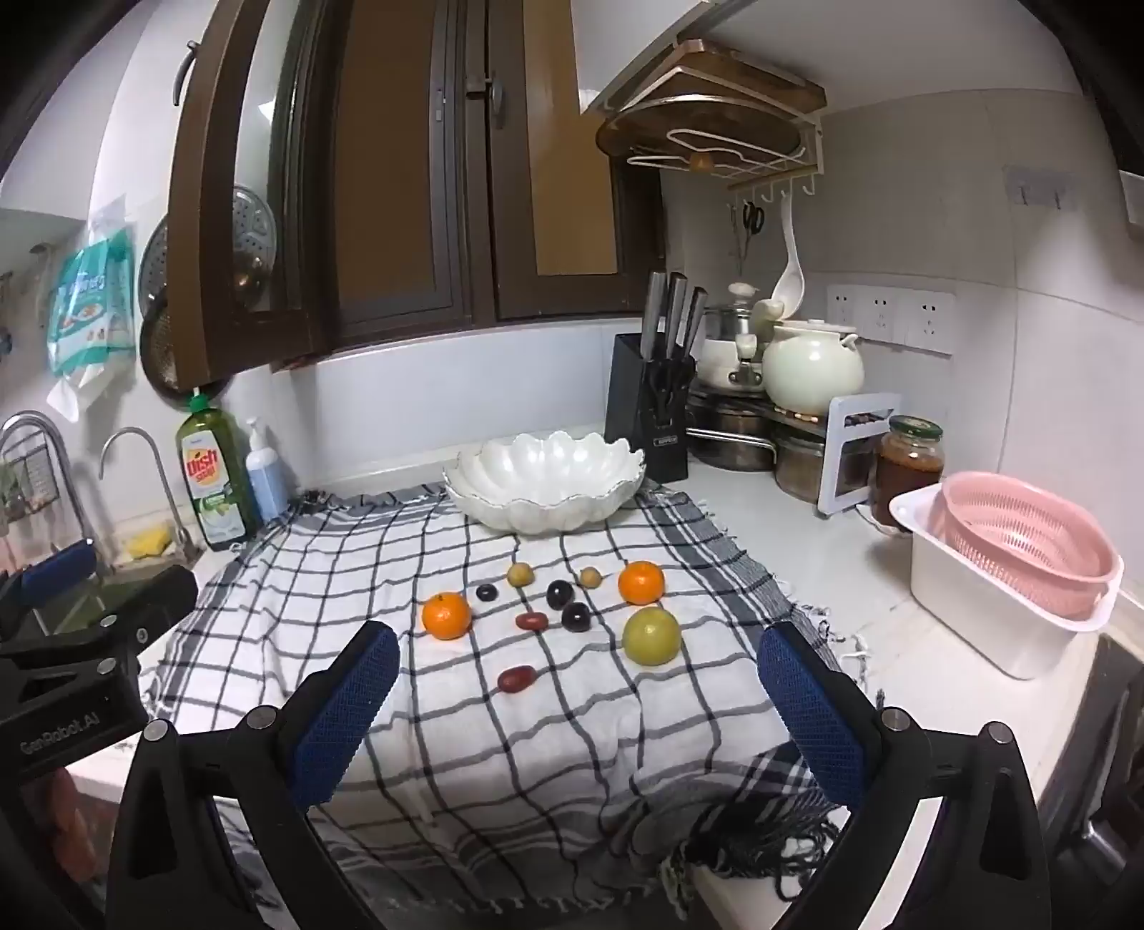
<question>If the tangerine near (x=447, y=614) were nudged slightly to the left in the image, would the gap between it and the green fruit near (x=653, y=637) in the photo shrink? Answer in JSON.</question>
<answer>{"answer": "no"}</answer>
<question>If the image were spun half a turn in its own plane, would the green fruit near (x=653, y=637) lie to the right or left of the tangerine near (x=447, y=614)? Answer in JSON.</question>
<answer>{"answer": "left"}</answer>
